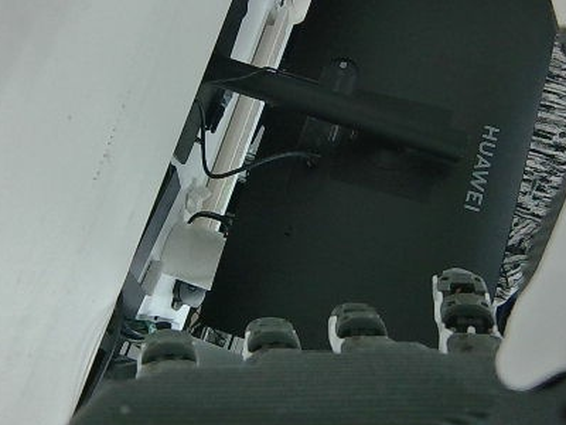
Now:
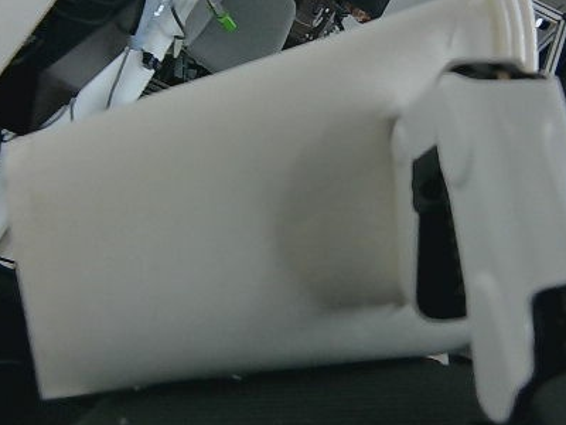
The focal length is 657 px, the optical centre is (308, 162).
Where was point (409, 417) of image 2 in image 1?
on the gripper
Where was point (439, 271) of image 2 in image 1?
on the gripper
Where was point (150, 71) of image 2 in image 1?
out of view
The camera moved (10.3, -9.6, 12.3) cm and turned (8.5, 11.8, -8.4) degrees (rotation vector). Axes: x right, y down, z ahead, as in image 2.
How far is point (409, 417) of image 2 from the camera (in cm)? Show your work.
Same point in image 1: it moves with the camera, so can't triangulate
Depth by eye ≈ 11.8 cm
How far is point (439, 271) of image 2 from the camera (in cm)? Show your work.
Same point in image 1: it moves with the camera, so can't triangulate
Depth by eye ≈ 11.8 cm
